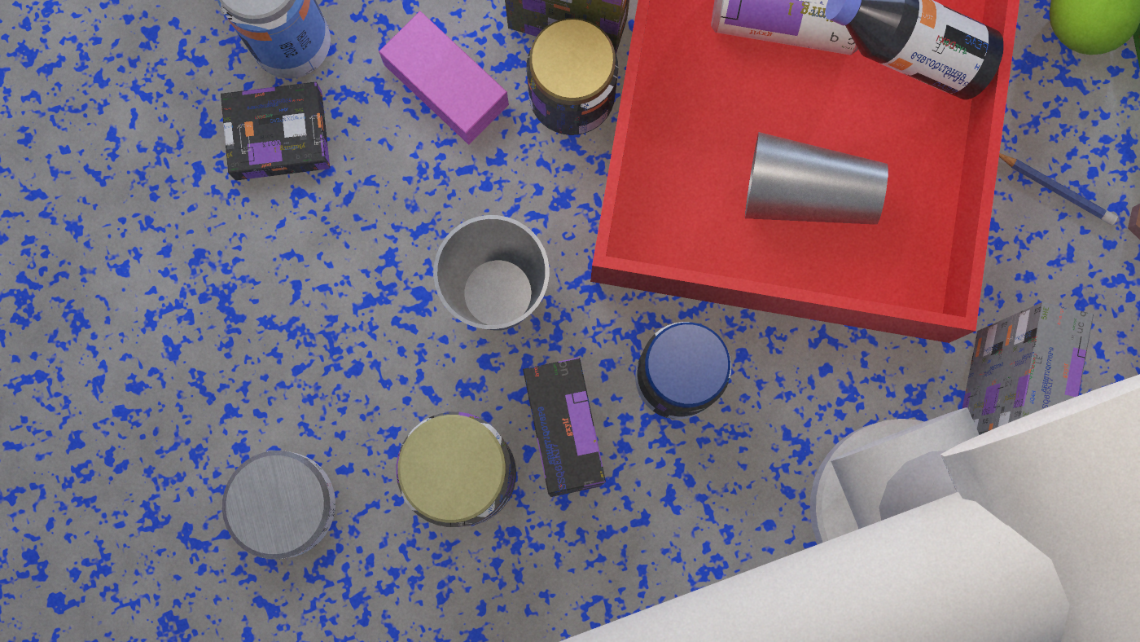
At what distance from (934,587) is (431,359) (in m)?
0.64

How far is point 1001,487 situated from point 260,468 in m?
0.68

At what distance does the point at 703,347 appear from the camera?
1.02m

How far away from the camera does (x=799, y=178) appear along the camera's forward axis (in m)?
1.07

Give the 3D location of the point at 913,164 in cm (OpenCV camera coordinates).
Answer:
(28.8, -13.1, 115.0)

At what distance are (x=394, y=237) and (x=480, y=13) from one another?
0.678 ft

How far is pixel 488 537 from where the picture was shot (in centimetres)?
110.9

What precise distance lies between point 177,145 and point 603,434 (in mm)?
432

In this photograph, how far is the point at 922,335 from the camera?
111.7cm

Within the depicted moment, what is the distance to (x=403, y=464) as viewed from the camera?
0.98 m

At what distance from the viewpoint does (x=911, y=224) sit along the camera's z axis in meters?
1.14

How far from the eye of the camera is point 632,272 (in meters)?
1.06

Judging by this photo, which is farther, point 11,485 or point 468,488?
point 11,485

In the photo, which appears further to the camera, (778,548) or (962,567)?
(778,548)

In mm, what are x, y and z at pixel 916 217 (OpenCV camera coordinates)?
(289, -87, 1144)

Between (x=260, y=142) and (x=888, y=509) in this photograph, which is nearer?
(x=888, y=509)

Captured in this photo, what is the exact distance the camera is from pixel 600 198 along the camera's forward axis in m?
1.15
